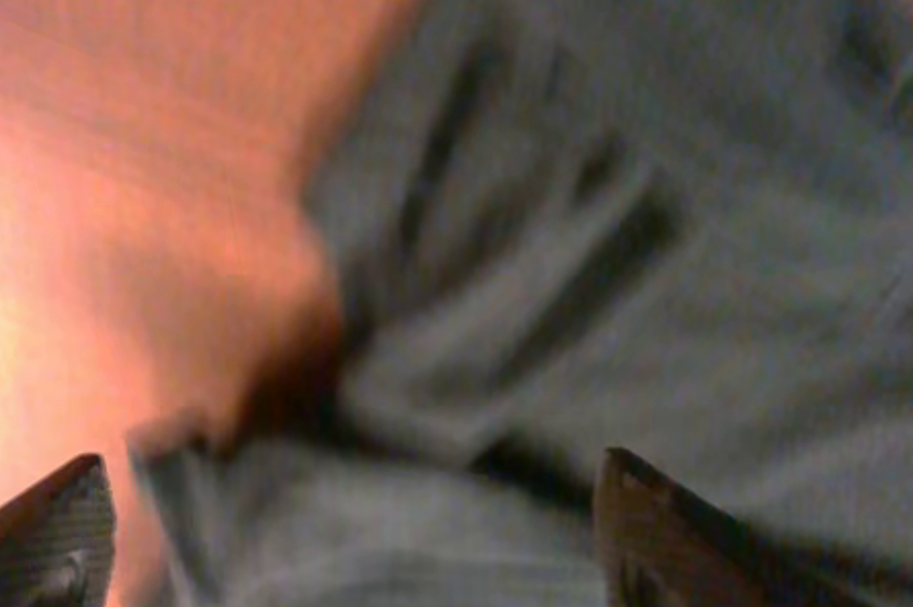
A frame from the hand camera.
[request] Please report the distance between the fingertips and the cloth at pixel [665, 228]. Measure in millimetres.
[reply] Around 150 mm to the cloth at pixel [665, 228].
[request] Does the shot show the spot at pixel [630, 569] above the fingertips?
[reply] No.
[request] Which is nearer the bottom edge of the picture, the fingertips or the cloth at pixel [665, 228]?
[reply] The fingertips are nearer the bottom of the picture than the cloth at pixel [665, 228].
